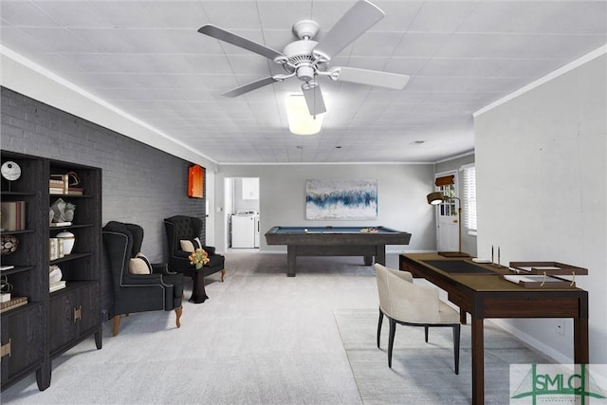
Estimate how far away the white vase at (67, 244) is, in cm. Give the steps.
Edges: (61, 232), (69, 254)
Actual size: about 19.4 cm
Size in the image = sqrt((69 - 61)^2 + (254 - 232)^2) = 23 px
Focal length: about 330 px
Depth = focal length * actual size / size in the image = 330 * 19.4 / 23 = 278.3 cm
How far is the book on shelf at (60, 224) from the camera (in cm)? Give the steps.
Edges: (49, 225), (72, 223)
Actual size: about 18.1 cm
Size in the image = sqrt((72 - 49)^2 + (225 - 223)^2) = 23 px
Depth = focal length * actual size / size in the image = 330 * 18.1 / 23 = 259.7 cm
